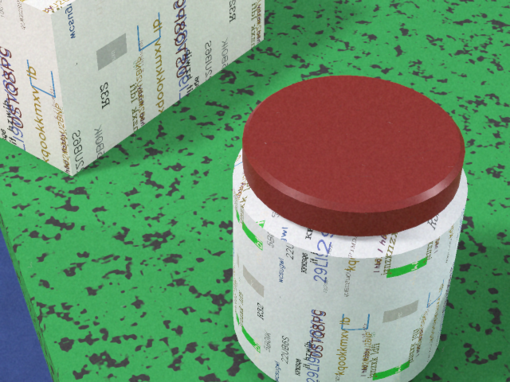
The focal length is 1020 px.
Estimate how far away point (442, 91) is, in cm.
57.8
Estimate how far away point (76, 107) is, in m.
0.496
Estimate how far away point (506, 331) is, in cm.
44.1
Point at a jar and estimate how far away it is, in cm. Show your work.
Pixel: (345, 230)
Endpoints: (233, 228), (460, 228)
Size in the image = 460 - 233 = 227 px
True size ≈ 8.5 cm
Distance from the camera = focal length × true size / size in the image = 1020 × 8.5 / 227 = 38.2 cm
